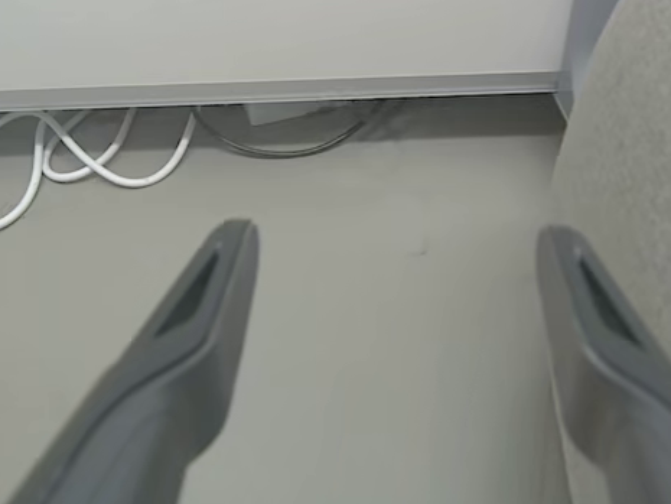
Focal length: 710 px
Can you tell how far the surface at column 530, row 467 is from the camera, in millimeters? Approximately 415 mm.
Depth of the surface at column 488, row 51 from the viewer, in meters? Around 0.544 m.
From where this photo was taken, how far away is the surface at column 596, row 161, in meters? The surface at column 596, row 161 sits about 0.255 m away.
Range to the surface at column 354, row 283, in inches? The surface at column 354, row 283 sits about 20.6 in away.
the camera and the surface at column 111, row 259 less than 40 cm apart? No.
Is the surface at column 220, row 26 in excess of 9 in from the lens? Yes.
